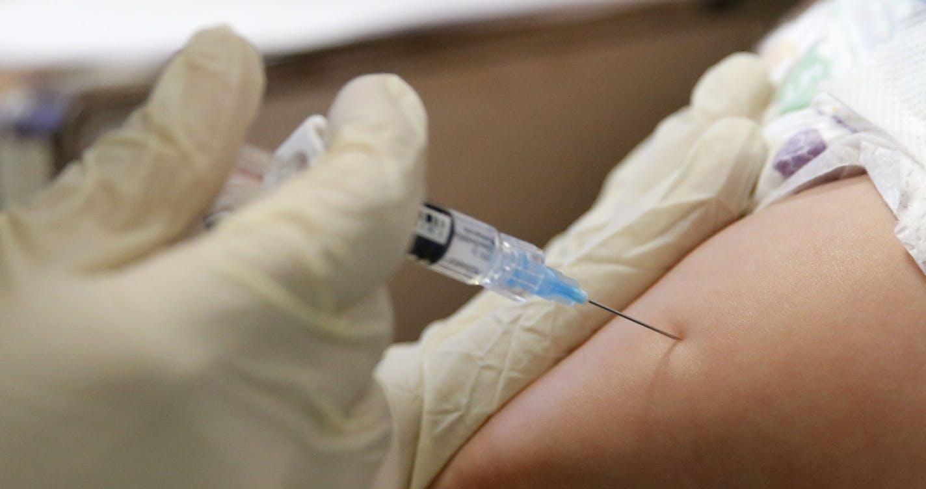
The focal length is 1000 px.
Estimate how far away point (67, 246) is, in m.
0.15
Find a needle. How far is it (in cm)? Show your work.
Position in the image: (633, 320)
Endpoints: (588, 300), (681, 339)
Apparent size = √((681 − 588)² + (339 − 300)²) = 101 px
Real size ≈ 1.8 cm
Depth = focal length × real size / apparent size = 1000 × 1.8 / 101 = 17.8 cm
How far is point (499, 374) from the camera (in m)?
0.20
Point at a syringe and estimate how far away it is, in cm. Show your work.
Position in the image: (454, 238)
Endpoints: (247, 149), (677, 338)
Apparent size = √((677 − 247)² + (338 − 149)²) = 470 px
Real size ≈ 8.2 cm
Depth = focal length × real size / apparent size = 1000 × 8.2 / 470 = 17.4 cm
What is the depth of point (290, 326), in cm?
14.6
